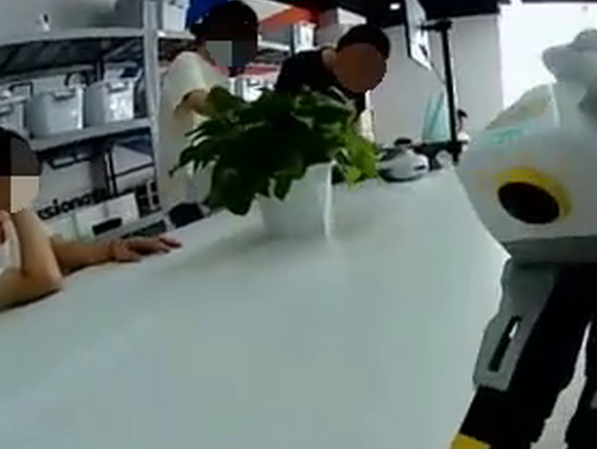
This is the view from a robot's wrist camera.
pixel of the potted plant - (275, 149)
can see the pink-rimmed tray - No
nearest pick (point (552, 213), point (241, 441)) - Point (552, 213)
